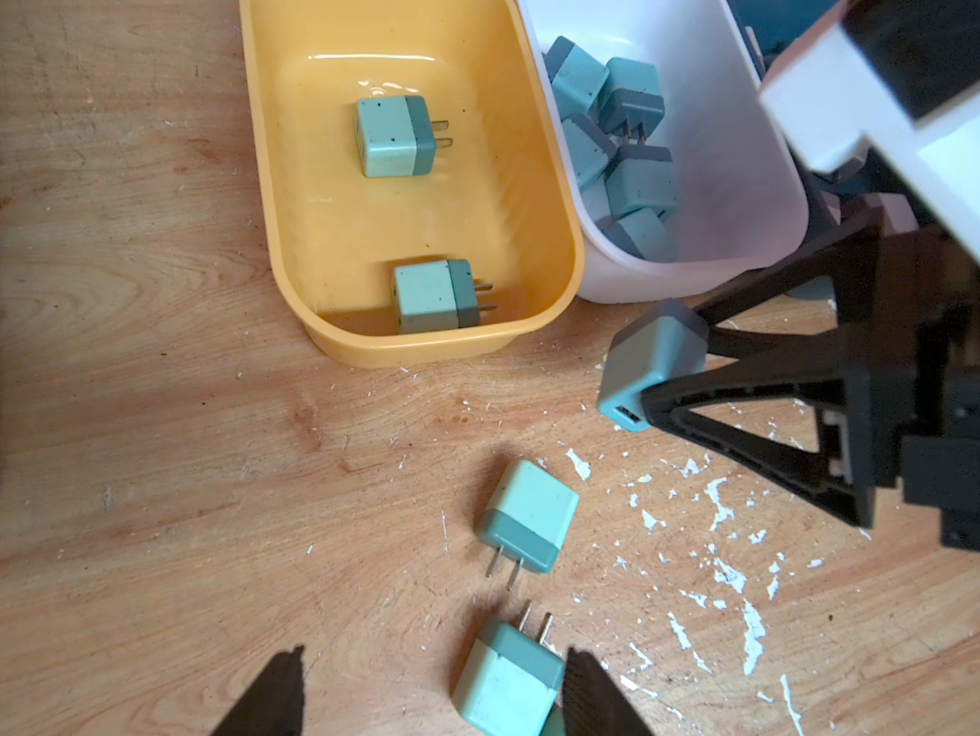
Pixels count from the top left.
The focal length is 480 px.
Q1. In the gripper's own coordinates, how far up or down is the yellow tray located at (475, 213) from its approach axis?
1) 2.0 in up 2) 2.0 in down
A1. 1) 2.0 in up

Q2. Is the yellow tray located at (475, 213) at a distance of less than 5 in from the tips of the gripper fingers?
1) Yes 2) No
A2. 2) No

